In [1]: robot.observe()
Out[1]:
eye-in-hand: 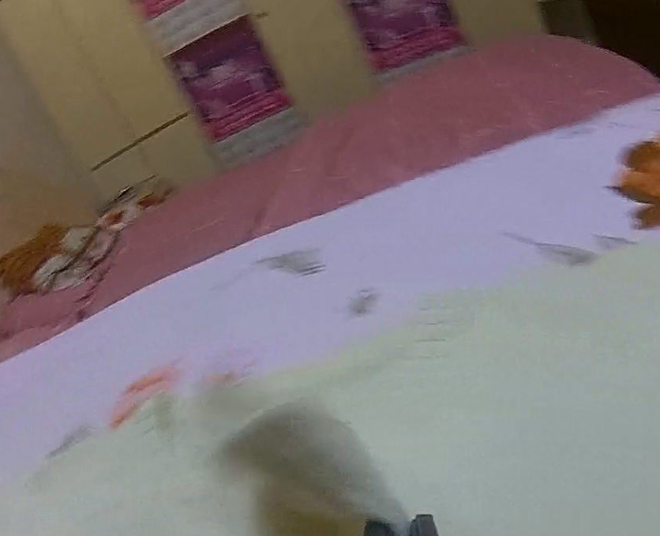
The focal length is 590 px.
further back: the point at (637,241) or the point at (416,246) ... point at (416,246)
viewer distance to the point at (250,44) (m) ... 2.26
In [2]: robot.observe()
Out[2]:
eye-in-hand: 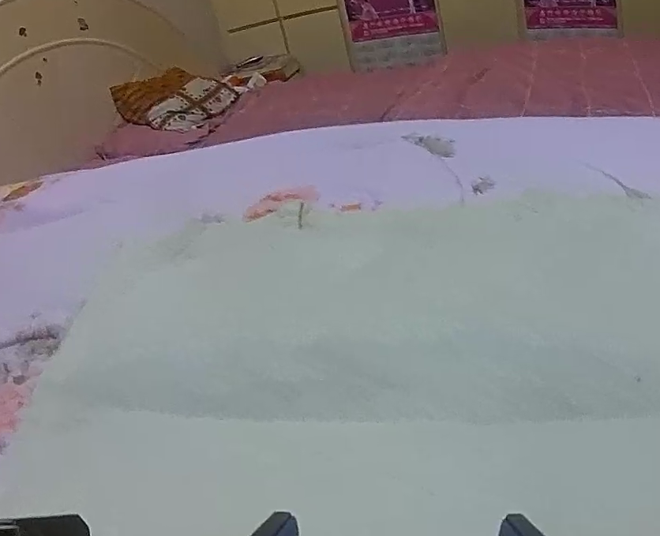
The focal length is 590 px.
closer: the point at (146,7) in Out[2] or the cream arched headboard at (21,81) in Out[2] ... cream arched headboard at (21,81) in Out[2]
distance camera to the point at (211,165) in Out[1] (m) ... 2.50
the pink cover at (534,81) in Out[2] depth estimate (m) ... 1.39
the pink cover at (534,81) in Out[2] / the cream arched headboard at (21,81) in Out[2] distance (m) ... 1.42
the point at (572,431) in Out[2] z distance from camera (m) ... 0.20
